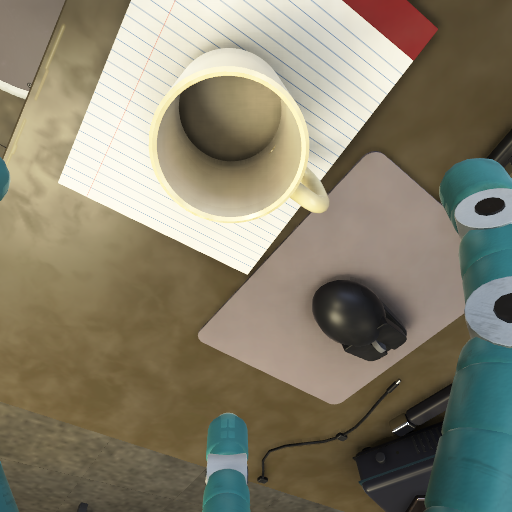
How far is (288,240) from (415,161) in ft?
0.391

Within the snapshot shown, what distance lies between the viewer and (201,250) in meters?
0.340

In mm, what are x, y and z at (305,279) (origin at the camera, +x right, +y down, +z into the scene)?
(46, 22, 367)

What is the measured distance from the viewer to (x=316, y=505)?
7.317 feet

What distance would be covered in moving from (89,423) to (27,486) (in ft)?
6.534

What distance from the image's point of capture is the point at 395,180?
0.315m

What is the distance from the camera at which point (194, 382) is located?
0.446 m

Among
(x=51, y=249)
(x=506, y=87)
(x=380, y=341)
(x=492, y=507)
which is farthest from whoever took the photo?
(x=380, y=341)

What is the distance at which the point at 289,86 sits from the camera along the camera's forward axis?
269mm

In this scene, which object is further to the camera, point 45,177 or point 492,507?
point 45,177

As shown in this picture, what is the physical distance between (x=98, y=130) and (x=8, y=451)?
6.755ft

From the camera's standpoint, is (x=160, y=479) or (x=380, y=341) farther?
(x=160, y=479)

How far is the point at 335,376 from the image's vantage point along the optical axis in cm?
44.8

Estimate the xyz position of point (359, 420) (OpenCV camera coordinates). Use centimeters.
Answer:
(13.2, 21.0, 50.4)

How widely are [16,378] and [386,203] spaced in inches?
16.55

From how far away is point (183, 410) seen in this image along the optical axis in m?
0.474

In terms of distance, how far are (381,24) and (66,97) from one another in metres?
0.214

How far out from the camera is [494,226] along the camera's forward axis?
78 millimetres

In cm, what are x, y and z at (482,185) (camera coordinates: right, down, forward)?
(5.0, -1.6, 8.8)

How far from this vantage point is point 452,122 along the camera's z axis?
11.58 inches

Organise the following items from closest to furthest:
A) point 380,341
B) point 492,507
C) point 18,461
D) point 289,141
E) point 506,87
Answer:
point 492,507 → point 289,141 → point 506,87 → point 380,341 → point 18,461

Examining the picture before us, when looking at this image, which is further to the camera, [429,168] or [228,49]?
[429,168]

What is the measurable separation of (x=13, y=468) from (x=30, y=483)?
148 millimetres
